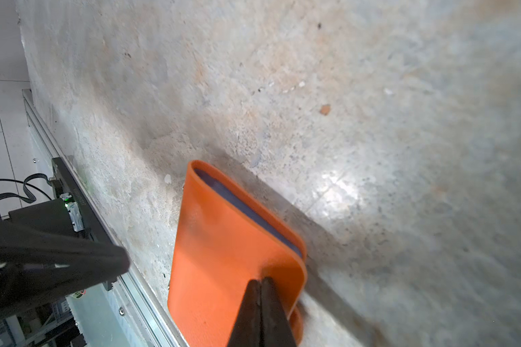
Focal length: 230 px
- What's the sideways correction so the jaws line up with the cover at pixel 224,252? Reply in plain English.
- I need to move sideways to line up with the cover at pixel 224,252, and the move is 1.4 cm left.
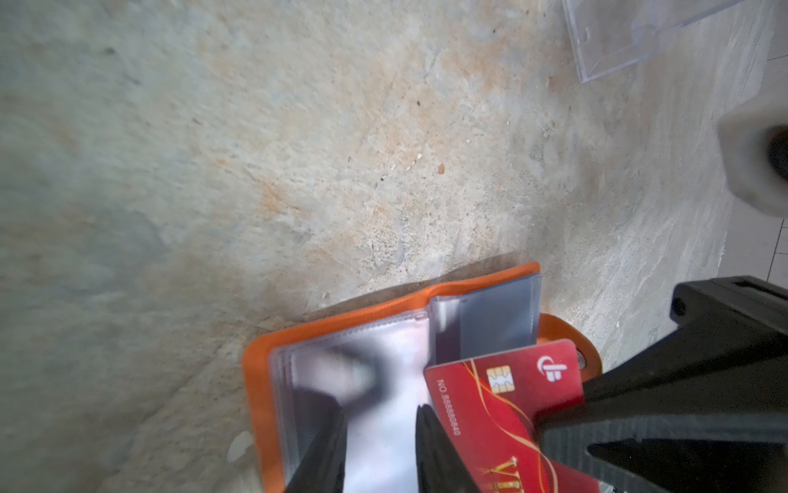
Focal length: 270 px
- What's the sideways correction so the jaws line up with the open card holder at pixel 257,385? Reply in plain English.
- I need to move sideways to line up with the open card holder at pixel 257,385, and the move is 3.7 cm left.
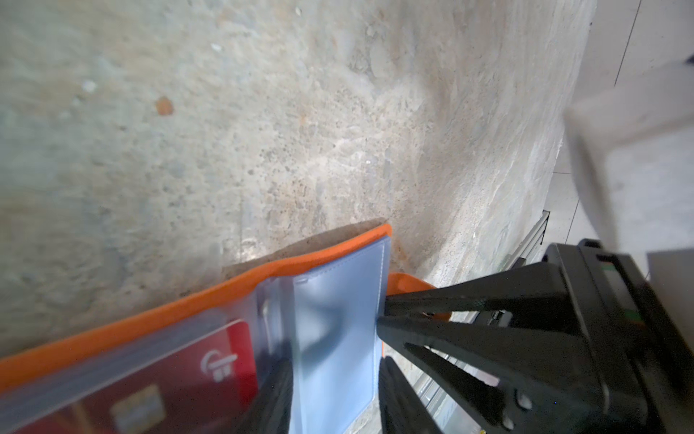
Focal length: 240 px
- What's the sideways correction so the jaws line up with the card holder at pixel 150,319? Reply in plain English.
- I need to move sideways to line up with the card holder at pixel 150,319, and the move is 4.6 cm left.
